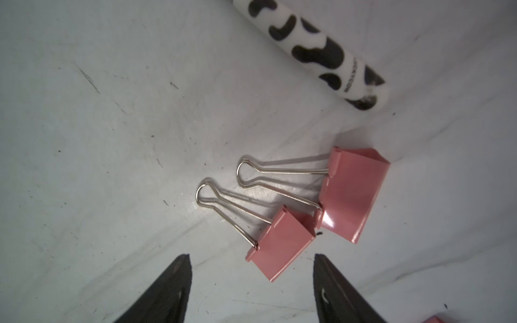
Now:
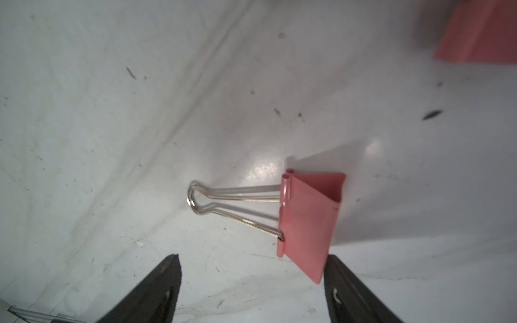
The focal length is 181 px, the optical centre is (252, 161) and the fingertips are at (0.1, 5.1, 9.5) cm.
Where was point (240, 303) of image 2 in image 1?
out of view
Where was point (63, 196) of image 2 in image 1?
[87, 262]
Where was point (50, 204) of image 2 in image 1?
[70, 267]
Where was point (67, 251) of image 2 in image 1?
[69, 304]
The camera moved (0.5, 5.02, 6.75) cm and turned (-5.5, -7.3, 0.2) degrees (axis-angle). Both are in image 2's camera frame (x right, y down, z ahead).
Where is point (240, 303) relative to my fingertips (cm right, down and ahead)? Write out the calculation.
In image 1: out of view, so can't triangulate
Depth ≈ 15.4 cm
Right of the camera ≈ -1.0 cm
Down from the camera ≈ 11.2 cm
From the fingertips = (right, down, depth) − fingertips = (-1.0, 11.2, 15.4) − (0.1, 5.1, 9.5) = (-1.1, 6.1, 5.9) cm
Would the fingertips close on that exact spot? no
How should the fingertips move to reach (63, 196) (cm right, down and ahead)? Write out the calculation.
In image 1: (87, 262)
Lens distortion: small
Without the rotation = (87, 262) rotated by (5.5, 7.3, -0.2) degrees = (131, 233)
Shift in x = 131 − 63 = 68 px
Pixels from centre = 131 − 252 = -121 px
Depth = (focal length × move right − pixels from centre × move ahead) ÷ shift = (181 × 0.5 − (-121) × 6.75) ÷ 68 = (90.5 − (-816.75)) ÷ 68 = 907.25 ÷ 68 = 13.3 cm
Right of the camera ≈ -13.9 cm
Down from the camera ≈ 2.4 cm
From the fingertips = (right, down, depth) − fingertips = (-13.9, 2.4, 13.3) − (0.1, 5.1, 9.5) = (-14.0, -2.7, 3.8) cm
Would the fingertips close on that exact spot? no
